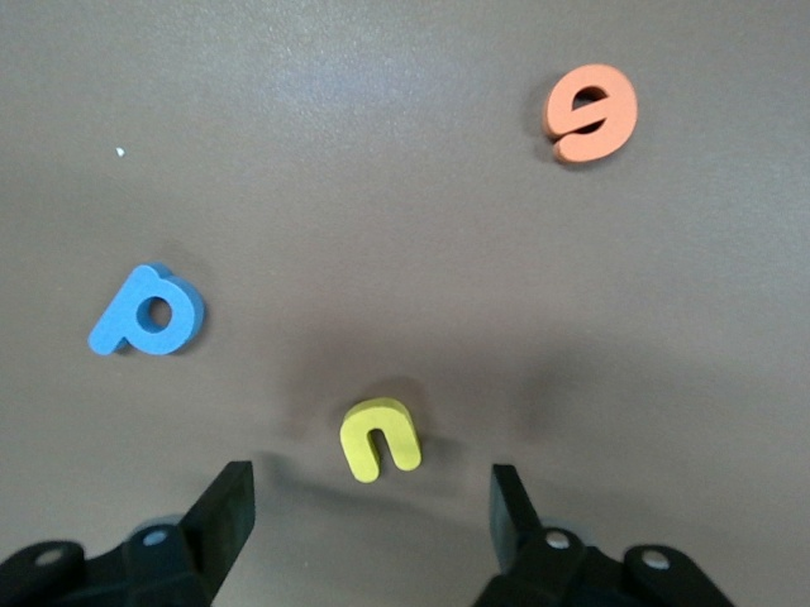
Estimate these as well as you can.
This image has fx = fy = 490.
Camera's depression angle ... 80 deg
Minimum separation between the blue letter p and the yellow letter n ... 0.052 meters
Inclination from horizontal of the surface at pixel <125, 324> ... 3 deg
